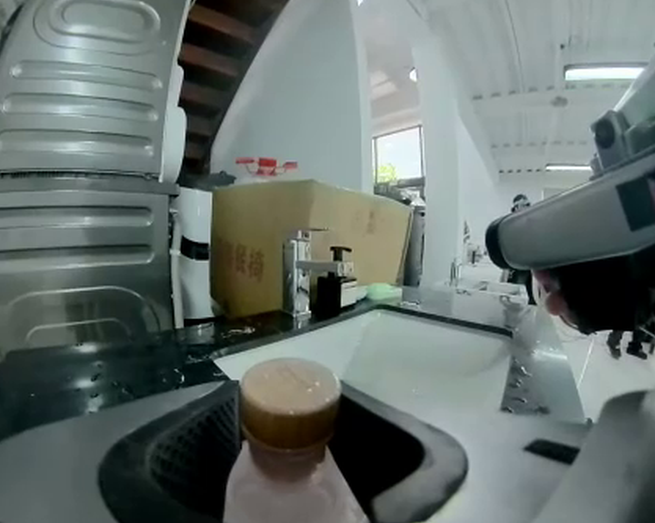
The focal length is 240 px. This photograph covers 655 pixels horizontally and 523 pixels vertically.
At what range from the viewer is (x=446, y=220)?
1594 millimetres

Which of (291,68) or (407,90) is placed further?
(407,90)

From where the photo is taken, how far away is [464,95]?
2482 mm

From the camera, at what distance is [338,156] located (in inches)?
44.10

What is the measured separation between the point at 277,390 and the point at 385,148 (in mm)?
5075

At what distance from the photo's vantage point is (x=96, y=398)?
143 millimetres

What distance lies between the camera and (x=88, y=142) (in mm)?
342

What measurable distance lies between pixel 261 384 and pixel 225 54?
6.863 ft

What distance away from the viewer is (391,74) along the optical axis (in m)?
2.816

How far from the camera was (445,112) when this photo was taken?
1510 mm

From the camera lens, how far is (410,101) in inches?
136.33

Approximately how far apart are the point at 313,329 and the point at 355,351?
8.8cm

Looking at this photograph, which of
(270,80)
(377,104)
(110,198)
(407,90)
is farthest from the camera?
(377,104)

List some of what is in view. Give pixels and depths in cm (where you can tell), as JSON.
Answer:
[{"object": "cap", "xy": [291, 405], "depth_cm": 7.1}, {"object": "bottle", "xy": [294, 500]}]

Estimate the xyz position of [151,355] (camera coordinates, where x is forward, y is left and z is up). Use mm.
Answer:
(241, 222, -123)

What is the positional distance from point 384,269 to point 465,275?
110.8 centimetres

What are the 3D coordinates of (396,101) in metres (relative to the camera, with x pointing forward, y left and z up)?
(3.488, -1.197, 2.594)

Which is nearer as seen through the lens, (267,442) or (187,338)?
(267,442)
